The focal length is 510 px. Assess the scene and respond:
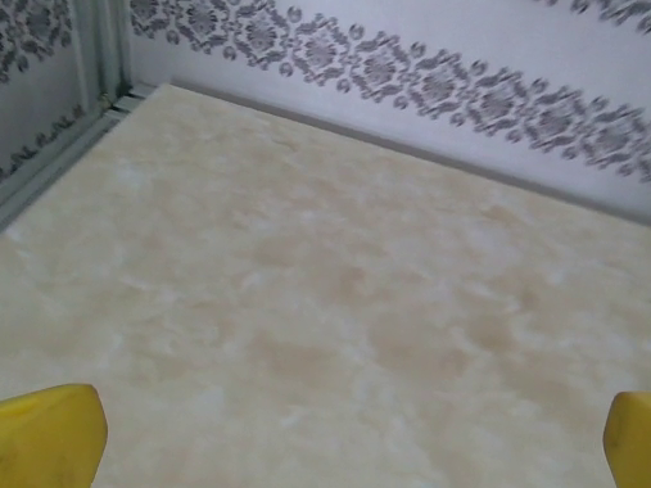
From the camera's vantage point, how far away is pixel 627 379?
0.36 meters

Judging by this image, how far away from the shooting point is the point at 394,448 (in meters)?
0.30

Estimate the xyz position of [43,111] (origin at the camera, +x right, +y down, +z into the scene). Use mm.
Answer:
(-257, -121, 466)

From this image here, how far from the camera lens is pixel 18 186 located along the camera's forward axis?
412 millimetres

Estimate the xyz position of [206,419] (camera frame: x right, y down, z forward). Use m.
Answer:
(-0.067, 0.099, 0.291)

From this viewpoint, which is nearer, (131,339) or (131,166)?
(131,339)

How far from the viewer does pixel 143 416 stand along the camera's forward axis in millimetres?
286

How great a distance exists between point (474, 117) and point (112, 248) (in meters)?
0.35

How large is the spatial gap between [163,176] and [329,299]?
17.9 cm

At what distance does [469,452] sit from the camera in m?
0.30

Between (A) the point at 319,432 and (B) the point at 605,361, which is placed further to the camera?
(B) the point at 605,361

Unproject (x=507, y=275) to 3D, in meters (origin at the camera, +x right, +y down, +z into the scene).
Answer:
(0.153, 0.026, 0.417)

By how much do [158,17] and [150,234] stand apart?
249mm

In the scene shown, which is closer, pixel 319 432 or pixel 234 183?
pixel 319 432

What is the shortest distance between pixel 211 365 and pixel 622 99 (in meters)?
0.42

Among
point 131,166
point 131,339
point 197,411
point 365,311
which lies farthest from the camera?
point 131,166

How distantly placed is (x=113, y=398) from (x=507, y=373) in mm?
252

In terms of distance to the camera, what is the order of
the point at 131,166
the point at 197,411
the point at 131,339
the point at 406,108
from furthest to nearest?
the point at 406,108, the point at 131,166, the point at 131,339, the point at 197,411

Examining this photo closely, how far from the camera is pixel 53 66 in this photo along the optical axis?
46.6 cm

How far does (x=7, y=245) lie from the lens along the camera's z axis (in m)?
0.35

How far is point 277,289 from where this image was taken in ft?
1.20

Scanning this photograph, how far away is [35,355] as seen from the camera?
0.30 metres

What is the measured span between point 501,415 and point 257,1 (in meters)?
0.41
